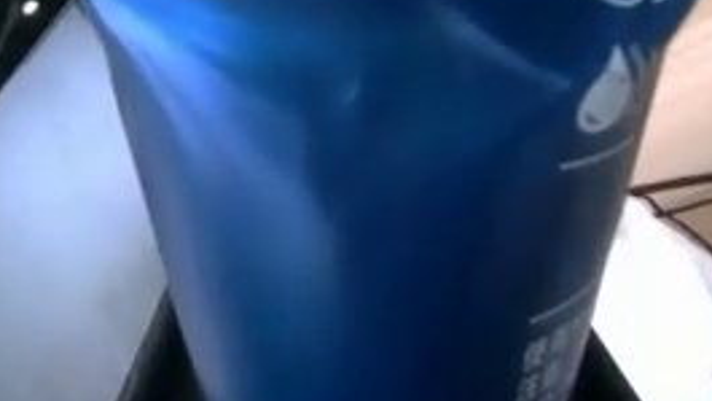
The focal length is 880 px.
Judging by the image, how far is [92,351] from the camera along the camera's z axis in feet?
2.417

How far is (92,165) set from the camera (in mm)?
671

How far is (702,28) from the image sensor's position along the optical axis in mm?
481

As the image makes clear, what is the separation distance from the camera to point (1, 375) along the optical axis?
2.609 feet

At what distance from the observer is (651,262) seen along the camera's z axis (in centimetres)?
33.1

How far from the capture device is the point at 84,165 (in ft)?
2.211

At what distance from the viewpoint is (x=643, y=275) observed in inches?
13.04

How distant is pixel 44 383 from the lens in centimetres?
77.5

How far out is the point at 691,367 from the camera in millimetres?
289
